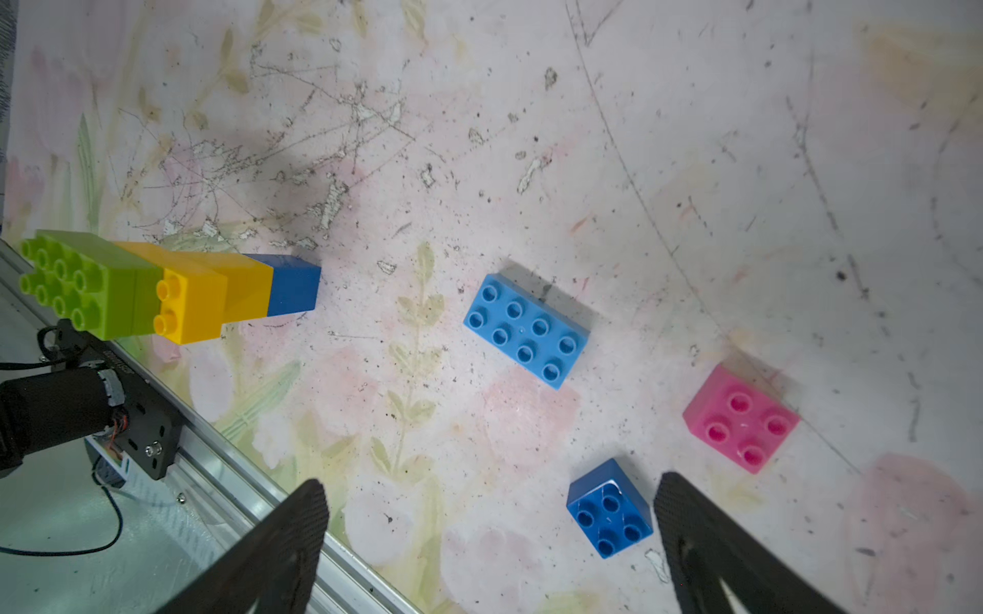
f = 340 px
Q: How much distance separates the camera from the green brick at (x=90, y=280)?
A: 15.0 cm
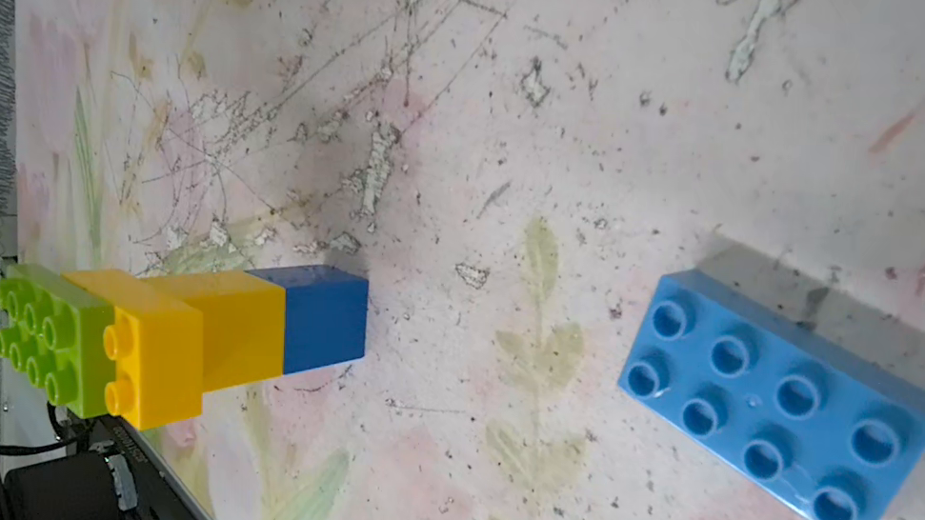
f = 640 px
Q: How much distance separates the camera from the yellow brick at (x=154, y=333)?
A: 18.6 cm
